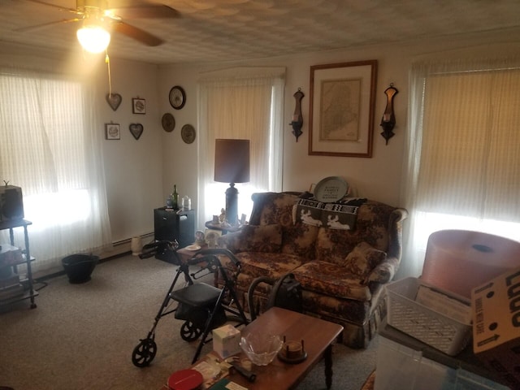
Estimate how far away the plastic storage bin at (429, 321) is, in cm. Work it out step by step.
Endpoints: (386, 292), (471, 334)
Actual size: about 26.9 cm
Size in the image = sqrt((471 - 386)^2 + (334 - 292)^2) = 95 px
Focal length: about 360 px
Distance = focal length * actual size / size in the image = 360 * 26.9 / 95 = 101.9 cm
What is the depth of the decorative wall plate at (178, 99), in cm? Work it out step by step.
Endpoints: (177, 85), (177, 110)
Actual size: about 34.9 cm
Size in the image = 110 - 85 = 25 px
Distance = focal length * actual size / size in the image = 360 * 34.9 / 25 = 502.6 cm
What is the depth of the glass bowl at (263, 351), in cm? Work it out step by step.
Endpoints: (239, 344), (282, 344)
Actual size: about 23.5 cm
Size in the image = 282 - 239 = 43 px
Distance = focal length * actual size / size in the image = 360 * 23.5 / 43 = 196.7 cm
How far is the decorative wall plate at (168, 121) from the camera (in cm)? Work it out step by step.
Endpoints: (168, 112), (168, 132)
Actual size: about 28.6 cm
Size in the image = 132 - 112 = 20 px
Distance = focal length * actual size / size in the image = 360 * 28.6 / 20 = 514.8 cm
